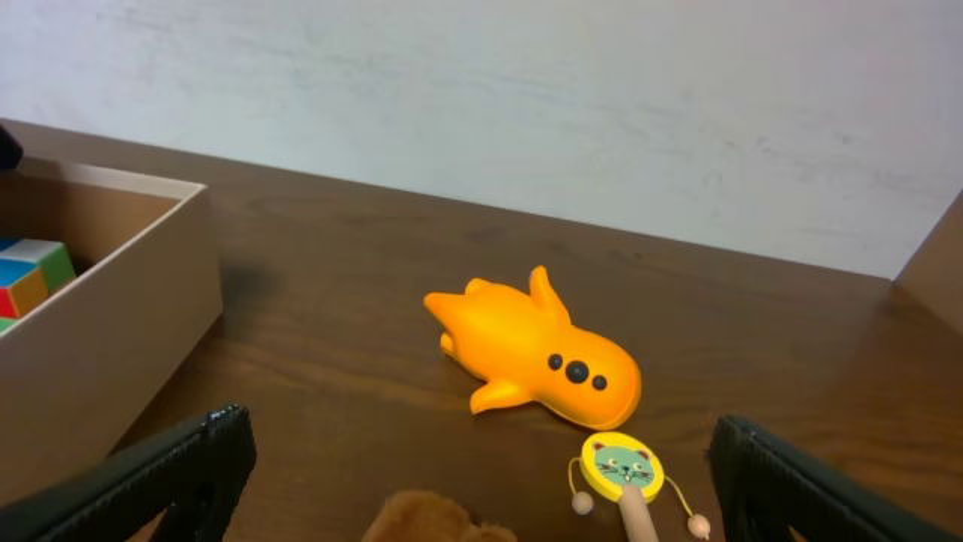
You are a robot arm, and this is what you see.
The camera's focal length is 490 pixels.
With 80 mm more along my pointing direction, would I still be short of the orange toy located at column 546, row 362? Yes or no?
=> Yes.
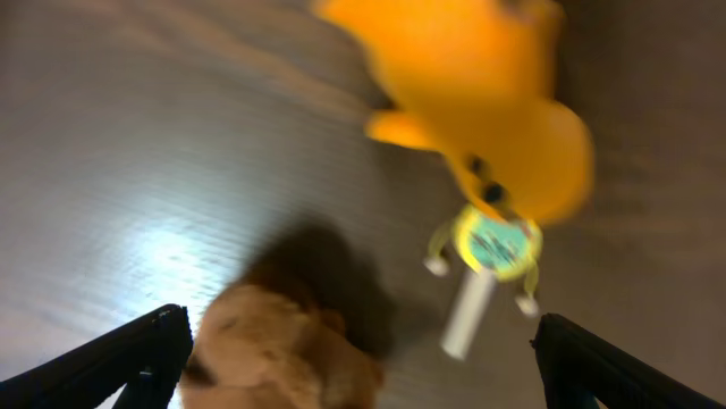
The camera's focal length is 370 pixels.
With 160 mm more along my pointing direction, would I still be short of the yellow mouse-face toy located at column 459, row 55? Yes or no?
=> No.
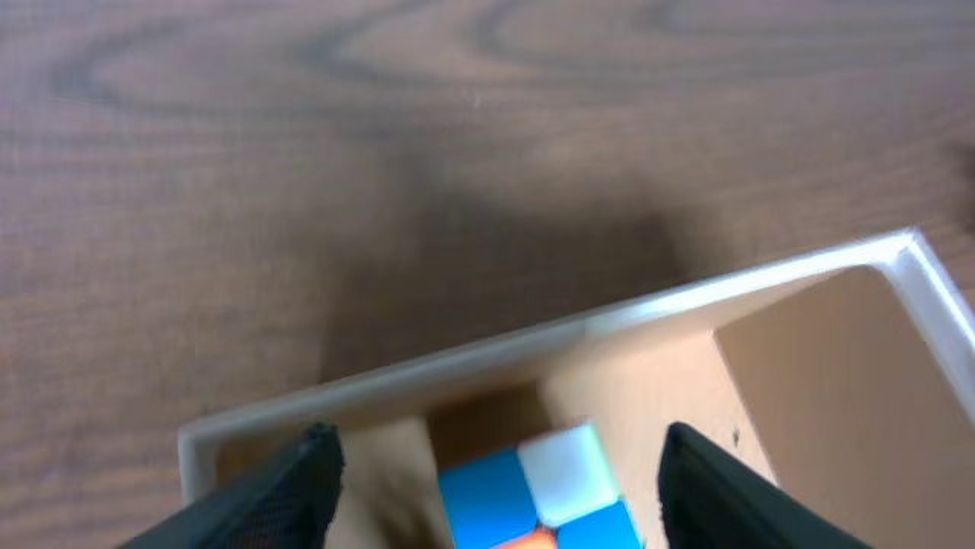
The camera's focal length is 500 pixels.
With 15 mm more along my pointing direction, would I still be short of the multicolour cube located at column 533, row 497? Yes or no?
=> Yes.
